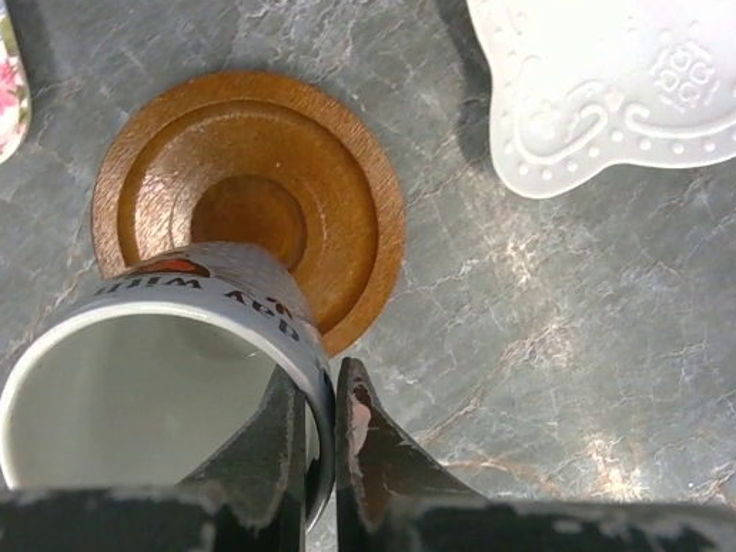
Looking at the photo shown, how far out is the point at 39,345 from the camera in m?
0.110

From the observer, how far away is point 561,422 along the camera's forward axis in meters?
0.255

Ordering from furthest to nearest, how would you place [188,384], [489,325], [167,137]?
1. [489,325]
2. [167,137]
3. [188,384]

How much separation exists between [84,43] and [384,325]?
145mm

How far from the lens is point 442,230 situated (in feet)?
0.750

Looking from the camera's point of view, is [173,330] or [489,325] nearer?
[173,330]

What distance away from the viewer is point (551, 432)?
256 mm

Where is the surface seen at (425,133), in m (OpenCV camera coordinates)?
(0.020, -0.050, 0.218)

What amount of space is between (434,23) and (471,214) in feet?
0.217

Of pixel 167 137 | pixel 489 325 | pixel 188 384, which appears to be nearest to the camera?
pixel 188 384

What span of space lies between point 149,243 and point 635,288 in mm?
181

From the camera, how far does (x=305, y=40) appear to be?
0.207 meters

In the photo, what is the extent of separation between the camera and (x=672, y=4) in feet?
0.673

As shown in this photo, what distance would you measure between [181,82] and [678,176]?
0.178 m

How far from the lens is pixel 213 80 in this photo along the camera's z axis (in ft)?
0.650

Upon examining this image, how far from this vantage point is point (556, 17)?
0.661ft

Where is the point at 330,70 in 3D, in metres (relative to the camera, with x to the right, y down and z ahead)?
(-0.013, -0.069, 0.210)

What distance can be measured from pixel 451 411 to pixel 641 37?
150 mm

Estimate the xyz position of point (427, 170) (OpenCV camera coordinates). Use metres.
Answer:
(0.021, -0.037, 0.222)

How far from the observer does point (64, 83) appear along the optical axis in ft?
0.676

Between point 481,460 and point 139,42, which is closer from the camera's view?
point 139,42

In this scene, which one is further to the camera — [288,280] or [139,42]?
[139,42]

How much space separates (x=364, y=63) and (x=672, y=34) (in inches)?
3.95
